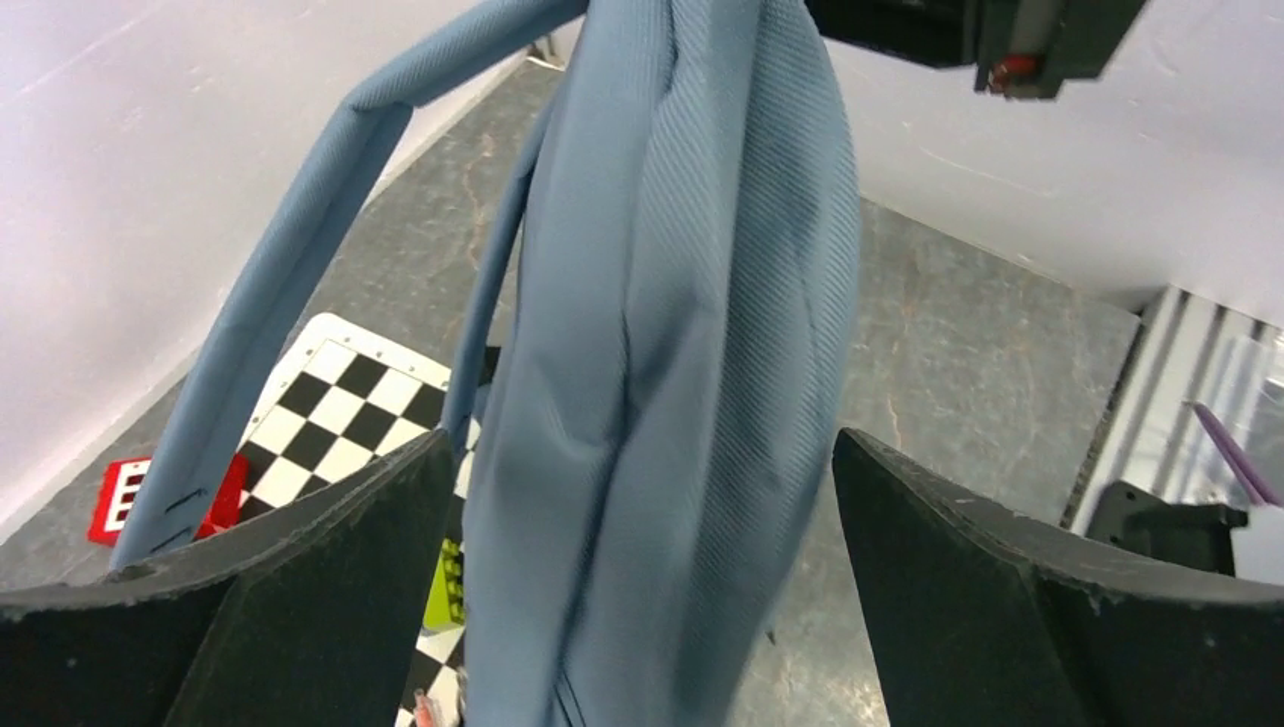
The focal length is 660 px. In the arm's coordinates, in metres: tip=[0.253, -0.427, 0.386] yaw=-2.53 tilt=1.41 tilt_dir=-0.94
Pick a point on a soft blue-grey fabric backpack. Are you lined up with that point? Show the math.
Soft blue-grey fabric backpack: at (680, 197)
Spot straight below the gripper: (644, 447)
Gap right in the picture ~ 0.011 m
Gap up in the picture ~ 0.017 m
Picture right, in the arm's axes = (cos(yaw), sin(yaw)) = (cos(-2.53), sin(-2.53)) = (-0.819, -0.574)
Picture up, in the arm's axes = (-sin(yaw), cos(yaw)) = (0.574, -0.819)
Move = gap right * picture right + gap up * picture up = 0.011 * (-0.819, -0.574) + 0.017 * (0.574, -0.819) = (0.001, -0.020) m
New position = tip + move = (0.253, -0.427) + (0.001, -0.020) = (0.254, -0.447) m
Distance to move = sqrt(0.001**2 + (-0.020)**2) = 0.02002 m
Lined up (within 0.02 m)? 0.02002 >= 0.02, so no
